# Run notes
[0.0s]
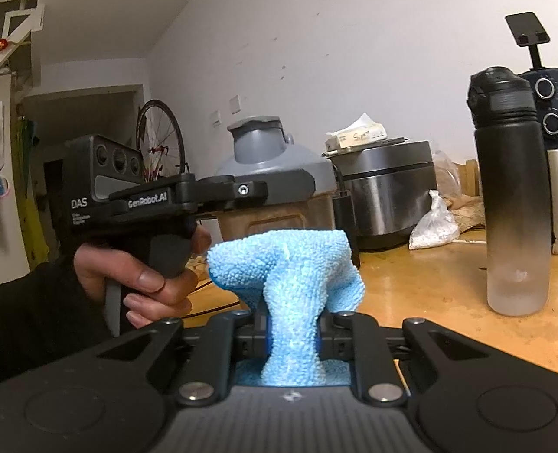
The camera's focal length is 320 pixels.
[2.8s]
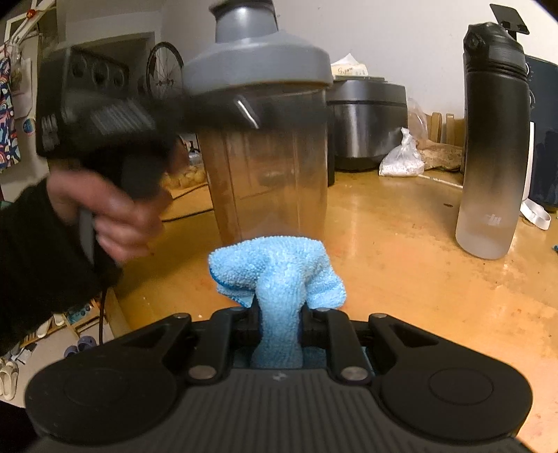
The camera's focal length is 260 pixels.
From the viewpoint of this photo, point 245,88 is 11.5 cm away.
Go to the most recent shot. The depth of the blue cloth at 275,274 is 10.6 cm.
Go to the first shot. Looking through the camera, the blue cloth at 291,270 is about 10.6 cm away.
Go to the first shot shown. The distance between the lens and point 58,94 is 220.1 cm.
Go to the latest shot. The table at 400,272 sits 22.2 cm from the camera.
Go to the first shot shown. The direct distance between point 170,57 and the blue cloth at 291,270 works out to 274.3 cm.
